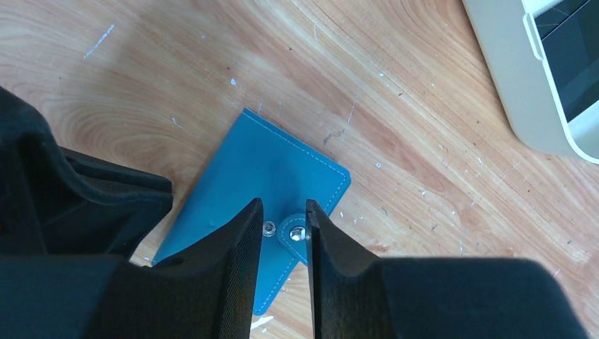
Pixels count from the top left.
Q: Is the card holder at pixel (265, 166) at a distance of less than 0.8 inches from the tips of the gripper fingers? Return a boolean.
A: false
